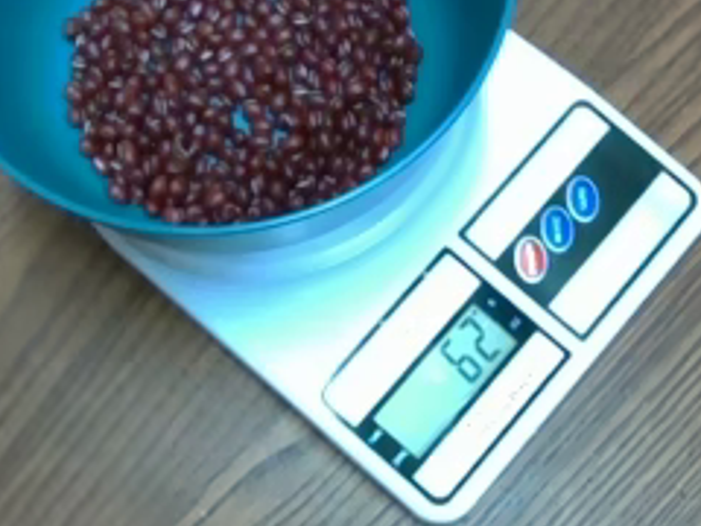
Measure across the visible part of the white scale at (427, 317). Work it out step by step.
Actual size ≈ 15.0 cm
Edges: (272, 384), (554, 64)
Size in the image = √((554 − 272)² + (384 − 64)²) = 427 px
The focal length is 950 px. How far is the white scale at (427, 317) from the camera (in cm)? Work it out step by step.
Distance = focal length × actual size ÷ size in the image = 950 × 15.0 ÷ 427 = 33.4 cm
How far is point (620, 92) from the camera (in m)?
0.36
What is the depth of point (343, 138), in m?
0.31
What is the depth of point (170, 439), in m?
0.33
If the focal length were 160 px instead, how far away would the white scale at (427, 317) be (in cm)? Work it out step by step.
Distance = focal length × actual size ÷ size in the image = 160 × 15.0 ÷ 427 = 5.6 cm
